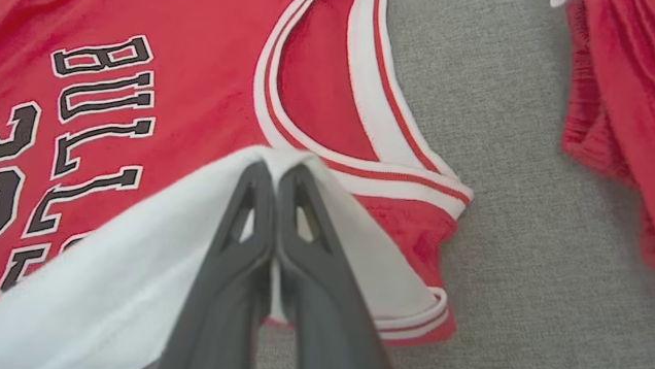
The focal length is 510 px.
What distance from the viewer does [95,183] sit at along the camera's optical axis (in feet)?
0.785

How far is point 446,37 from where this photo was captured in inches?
9.29

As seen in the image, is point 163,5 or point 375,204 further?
point 163,5

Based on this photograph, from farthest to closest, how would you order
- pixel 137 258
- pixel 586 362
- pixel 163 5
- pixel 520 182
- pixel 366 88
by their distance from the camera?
1. pixel 163 5
2. pixel 366 88
3. pixel 520 182
4. pixel 586 362
5. pixel 137 258

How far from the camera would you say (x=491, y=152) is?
0.208m

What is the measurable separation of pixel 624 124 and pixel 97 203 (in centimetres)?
21.5

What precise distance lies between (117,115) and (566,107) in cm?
21.2

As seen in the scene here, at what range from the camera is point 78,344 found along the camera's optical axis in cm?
12.8

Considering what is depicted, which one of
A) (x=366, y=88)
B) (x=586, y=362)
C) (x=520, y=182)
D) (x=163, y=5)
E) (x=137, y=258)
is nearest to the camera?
(x=137, y=258)

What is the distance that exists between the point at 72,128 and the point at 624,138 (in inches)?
9.76

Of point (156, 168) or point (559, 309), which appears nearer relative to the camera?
point (559, 309)

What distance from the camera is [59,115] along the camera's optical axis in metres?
0.268

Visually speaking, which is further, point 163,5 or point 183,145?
point 163,5

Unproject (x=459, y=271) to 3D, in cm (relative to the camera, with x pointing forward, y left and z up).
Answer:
(19.5, -4.8, -3.1)

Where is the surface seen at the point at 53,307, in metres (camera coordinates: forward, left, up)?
(0.123, 0.067, -0.030)

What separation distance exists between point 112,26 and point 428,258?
9.09 inches

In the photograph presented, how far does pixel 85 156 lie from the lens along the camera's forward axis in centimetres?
24.8

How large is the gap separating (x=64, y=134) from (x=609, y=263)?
0.836 feet

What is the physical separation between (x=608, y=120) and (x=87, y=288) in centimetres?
16.3

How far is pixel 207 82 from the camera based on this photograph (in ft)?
0.831

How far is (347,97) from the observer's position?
22.9 cm

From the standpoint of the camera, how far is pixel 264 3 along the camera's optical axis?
0.270 metres

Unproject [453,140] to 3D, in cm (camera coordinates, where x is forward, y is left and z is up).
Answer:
(21.4, -5.2, 1.9)
